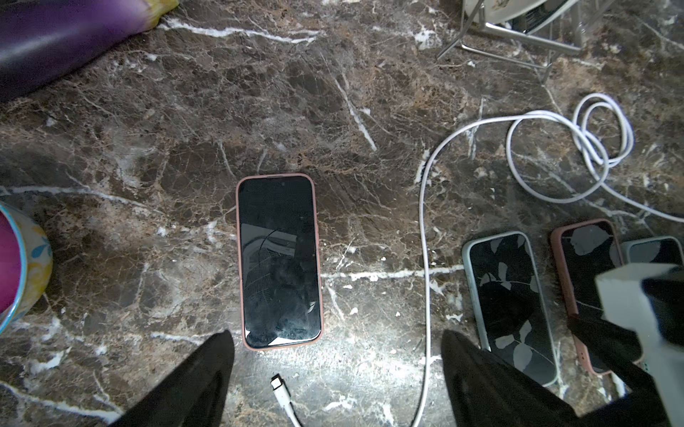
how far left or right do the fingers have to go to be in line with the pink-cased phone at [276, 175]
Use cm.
For the pink-cased phone at [276, 175]: 5.7 cm to the left.
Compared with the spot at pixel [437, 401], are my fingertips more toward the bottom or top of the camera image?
The fingertips are nearer the top of the camera image than the spot at pixel [437, 401].
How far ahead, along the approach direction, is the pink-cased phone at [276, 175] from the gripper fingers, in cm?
The pink-cased phone at [276, 175] is 15.7 cm ahead.
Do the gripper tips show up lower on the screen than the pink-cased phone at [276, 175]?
Yes.
